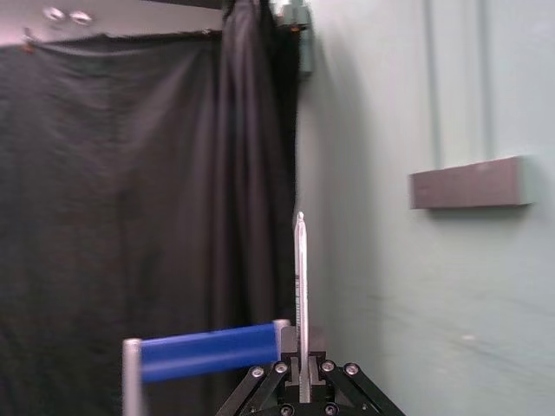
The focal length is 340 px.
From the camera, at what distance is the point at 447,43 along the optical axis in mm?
749

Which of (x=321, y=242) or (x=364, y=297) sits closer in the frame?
(x=364, y=297)

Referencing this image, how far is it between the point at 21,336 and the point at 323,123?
4.531 feet

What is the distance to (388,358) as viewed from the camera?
3.335ft

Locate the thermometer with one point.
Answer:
(301, 287)

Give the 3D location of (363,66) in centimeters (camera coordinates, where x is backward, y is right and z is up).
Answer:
(-103.9, 25.3, 45.1)

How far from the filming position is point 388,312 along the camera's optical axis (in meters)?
1.006

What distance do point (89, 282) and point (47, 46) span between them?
2.962 feet

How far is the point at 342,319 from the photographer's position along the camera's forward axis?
1262mm

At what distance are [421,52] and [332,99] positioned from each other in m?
0.428

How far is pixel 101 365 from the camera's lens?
126.2 cm

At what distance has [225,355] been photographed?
2.085 ft

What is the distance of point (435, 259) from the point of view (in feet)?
2.700

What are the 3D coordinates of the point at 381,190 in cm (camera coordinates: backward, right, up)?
(-100.1, 29.4, 6.8)

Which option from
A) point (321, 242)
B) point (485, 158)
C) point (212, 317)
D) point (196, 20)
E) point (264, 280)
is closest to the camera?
point (485, 158)

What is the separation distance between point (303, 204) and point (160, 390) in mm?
903

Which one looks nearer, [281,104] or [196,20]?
[281,104]

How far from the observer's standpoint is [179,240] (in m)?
1.277
